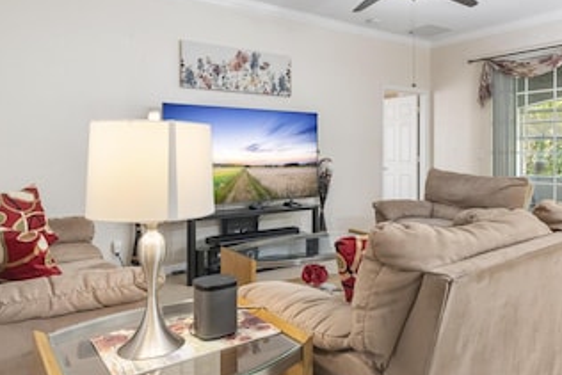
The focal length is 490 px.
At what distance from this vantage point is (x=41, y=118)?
4.02m

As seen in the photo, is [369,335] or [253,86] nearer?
[369,335]

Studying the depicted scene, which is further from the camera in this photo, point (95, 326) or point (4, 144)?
point (4, 144)

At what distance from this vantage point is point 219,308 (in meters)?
1.44

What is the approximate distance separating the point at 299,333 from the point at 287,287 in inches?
16.4

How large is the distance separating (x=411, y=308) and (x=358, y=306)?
5.9 inches

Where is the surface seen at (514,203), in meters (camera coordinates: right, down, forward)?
(2.03, 0.14, 3.93)

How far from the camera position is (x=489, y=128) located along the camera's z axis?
5.39 metres

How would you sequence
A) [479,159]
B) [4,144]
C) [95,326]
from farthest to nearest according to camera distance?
[479,159], [4,144], [95,326]

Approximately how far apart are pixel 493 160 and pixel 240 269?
3591 mm

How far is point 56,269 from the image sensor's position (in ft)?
7.36

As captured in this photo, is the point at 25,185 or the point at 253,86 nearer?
the point at 25,185

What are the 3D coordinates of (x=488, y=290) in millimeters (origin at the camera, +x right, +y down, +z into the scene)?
(522, 257, 1158)

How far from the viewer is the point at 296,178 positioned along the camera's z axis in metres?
4.97

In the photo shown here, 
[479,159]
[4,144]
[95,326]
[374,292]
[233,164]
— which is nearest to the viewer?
[374,292]

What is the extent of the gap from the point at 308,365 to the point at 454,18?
470cm

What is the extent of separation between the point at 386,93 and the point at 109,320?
514 cm

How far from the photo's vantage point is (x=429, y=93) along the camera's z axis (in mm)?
6147

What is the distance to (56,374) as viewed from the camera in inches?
50.2

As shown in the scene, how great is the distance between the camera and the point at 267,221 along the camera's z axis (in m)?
5.08

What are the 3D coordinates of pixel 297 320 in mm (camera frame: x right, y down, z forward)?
(68, 412, 1556)

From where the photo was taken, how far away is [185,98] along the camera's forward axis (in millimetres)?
4568

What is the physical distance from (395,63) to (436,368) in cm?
518
